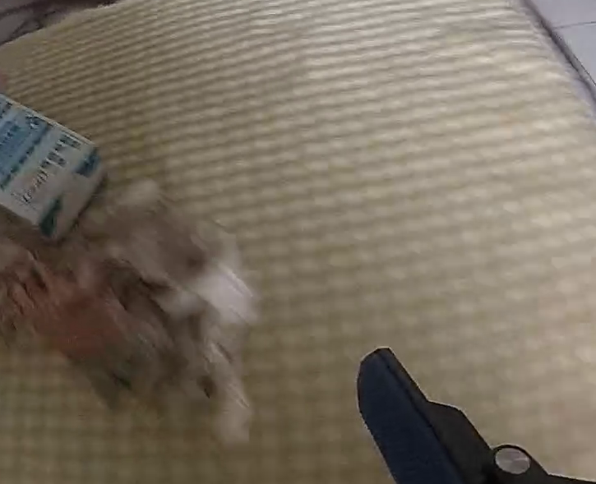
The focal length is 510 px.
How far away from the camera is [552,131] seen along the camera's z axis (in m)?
0.23

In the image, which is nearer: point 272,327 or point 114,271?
point 114,271

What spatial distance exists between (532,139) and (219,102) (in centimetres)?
17.1

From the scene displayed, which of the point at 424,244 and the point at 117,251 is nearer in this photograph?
the point at 117,251

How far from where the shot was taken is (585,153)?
222 mm

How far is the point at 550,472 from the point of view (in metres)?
0.16

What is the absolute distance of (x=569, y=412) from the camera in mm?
170

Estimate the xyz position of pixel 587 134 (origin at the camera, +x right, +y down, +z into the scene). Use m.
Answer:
(0.152, -0.051, 0.226)

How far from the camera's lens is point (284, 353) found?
201mm

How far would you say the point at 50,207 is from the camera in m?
0.22

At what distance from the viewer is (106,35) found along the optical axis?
33.1cm

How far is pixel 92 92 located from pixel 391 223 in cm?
21.1

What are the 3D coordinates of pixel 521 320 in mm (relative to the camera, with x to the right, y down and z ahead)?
(93, 32, 192)

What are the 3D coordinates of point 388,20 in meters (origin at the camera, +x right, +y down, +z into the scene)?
(0.061, -0.131, 0.286)

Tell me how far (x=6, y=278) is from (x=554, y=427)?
0.764 feet

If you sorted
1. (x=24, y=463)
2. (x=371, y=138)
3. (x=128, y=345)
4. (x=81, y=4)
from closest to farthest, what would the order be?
(x=128, y=345) < (x=24, y=463) < (x=371, y=138) < (x=81, y=4)

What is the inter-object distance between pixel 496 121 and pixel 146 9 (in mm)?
259

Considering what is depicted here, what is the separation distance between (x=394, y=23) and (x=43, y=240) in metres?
0.23

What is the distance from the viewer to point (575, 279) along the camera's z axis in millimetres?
195

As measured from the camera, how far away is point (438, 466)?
81mm

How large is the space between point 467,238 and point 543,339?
0.06 m

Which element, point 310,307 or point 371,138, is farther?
point 371,138

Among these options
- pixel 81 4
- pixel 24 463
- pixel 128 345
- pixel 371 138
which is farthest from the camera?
pixel 81 4
